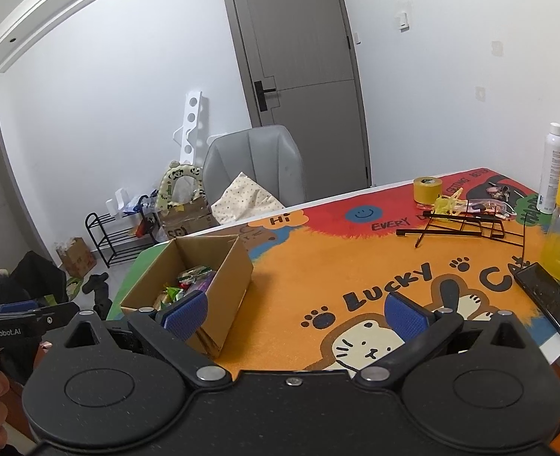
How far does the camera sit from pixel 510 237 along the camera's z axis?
455 millimetres

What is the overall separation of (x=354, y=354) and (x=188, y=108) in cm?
200.9

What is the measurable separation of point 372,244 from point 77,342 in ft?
1.836

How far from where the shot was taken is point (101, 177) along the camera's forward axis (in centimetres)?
204.8

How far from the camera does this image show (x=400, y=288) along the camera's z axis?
438 millimetres

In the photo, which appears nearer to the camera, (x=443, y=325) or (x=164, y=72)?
(x=443, y=325)

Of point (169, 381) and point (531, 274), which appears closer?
point (169, 381)

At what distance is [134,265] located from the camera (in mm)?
711

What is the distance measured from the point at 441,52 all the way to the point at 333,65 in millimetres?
1148

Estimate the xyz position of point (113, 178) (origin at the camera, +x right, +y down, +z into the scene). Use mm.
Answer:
(-1432, -415, 2074)

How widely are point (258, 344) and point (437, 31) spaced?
50.24 inches

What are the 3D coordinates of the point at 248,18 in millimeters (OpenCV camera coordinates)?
(-249, -1536, 1629)

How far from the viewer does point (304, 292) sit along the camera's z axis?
19.29 inches

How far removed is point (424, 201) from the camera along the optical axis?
2.138 ft

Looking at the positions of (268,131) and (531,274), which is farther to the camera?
(268,131)

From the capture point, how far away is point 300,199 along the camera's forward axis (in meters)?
1.221

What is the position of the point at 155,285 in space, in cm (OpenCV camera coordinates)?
(-23.3, 10.6, 47.7)

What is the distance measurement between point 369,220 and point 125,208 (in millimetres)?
2048

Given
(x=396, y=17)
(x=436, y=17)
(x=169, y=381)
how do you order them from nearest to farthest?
(x=169, y=381) < (x=436, y=17) < (x=396, y=17)

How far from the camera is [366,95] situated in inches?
73.93

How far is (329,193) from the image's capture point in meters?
2.361

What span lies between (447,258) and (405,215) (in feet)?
0.636

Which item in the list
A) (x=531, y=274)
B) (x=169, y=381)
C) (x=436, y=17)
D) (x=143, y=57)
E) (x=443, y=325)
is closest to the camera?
(x=169, y=381)
